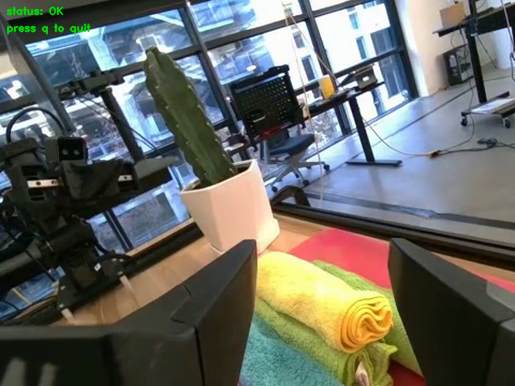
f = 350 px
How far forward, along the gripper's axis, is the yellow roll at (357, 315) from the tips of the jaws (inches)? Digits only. 4.1
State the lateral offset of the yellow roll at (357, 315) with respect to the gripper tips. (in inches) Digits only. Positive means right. 1.5
